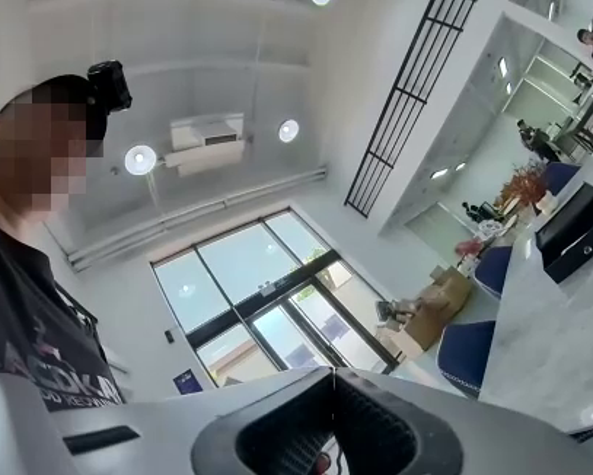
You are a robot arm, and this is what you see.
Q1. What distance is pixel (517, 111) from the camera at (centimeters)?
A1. 346.1cm

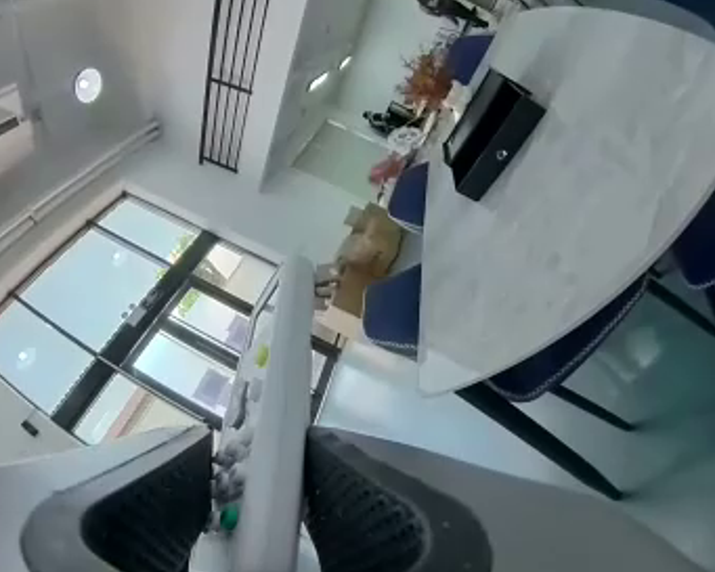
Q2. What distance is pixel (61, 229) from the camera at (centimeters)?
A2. 310.4cm

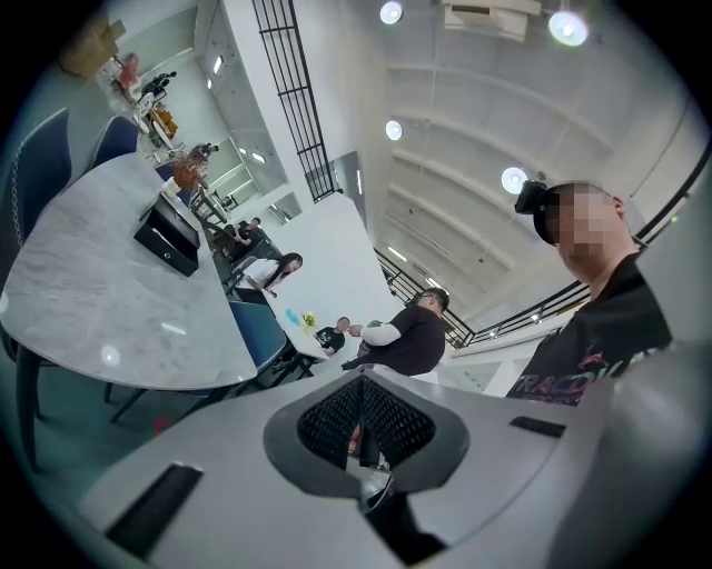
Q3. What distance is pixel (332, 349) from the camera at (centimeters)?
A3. 206.3cm

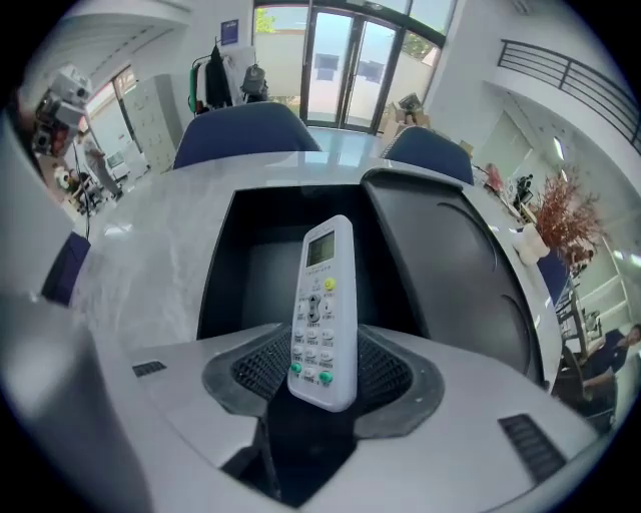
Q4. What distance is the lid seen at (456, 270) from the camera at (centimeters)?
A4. 8.2cm

